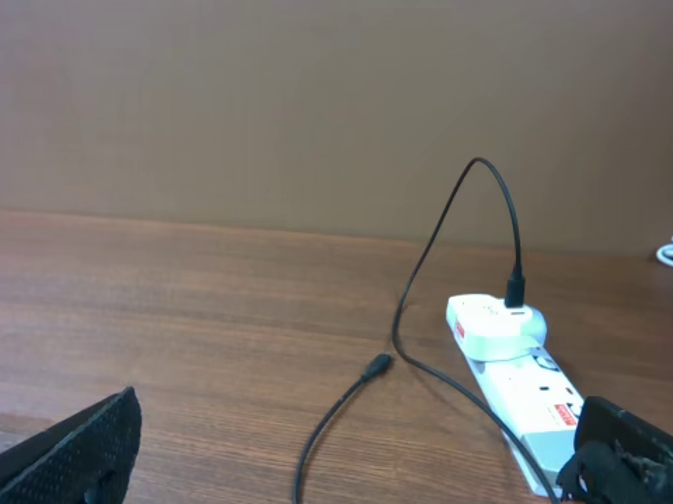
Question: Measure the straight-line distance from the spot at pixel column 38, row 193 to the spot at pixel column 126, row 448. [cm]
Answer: 75.3 cm

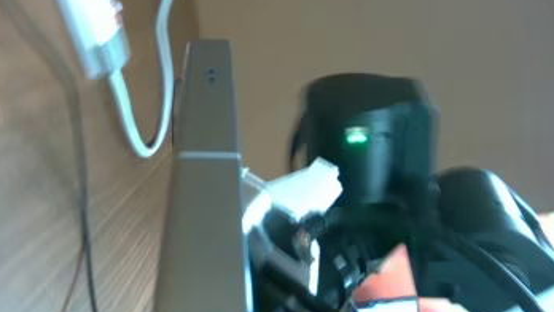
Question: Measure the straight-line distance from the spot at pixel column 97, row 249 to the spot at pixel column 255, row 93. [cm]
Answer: 52.9 cm

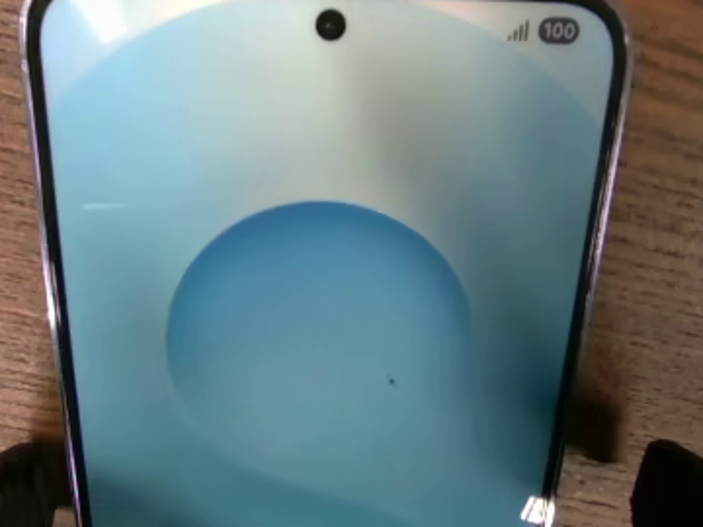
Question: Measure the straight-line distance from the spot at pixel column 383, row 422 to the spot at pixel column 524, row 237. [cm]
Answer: 3.4 cm

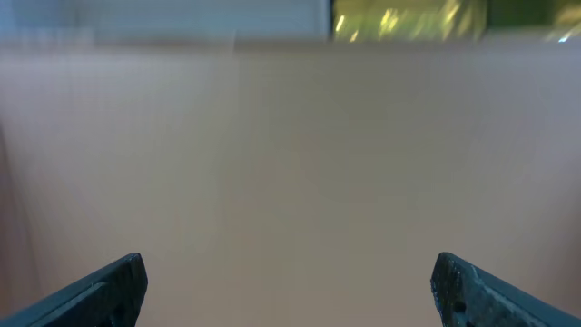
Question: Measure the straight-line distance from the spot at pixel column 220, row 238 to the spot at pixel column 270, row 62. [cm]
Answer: 40.0 cm

